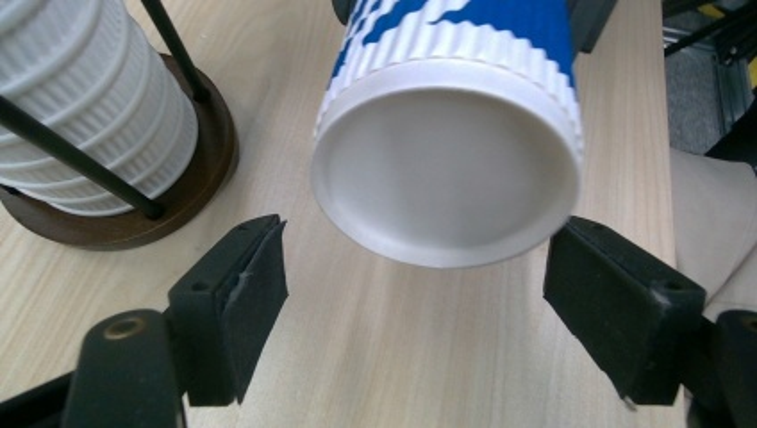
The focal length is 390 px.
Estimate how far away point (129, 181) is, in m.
0.158
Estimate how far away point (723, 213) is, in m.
0.276
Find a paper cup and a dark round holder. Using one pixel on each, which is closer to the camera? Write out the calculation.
Paper cup: pixel (445, 170), depth ≈ 7.8 cm
Dark round holder: pixel (127, 230), depth ≈ 17.1 cm
Depths: 7.8 < 17.1
Closer to the camera: paper cup
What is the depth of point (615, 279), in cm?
7.2
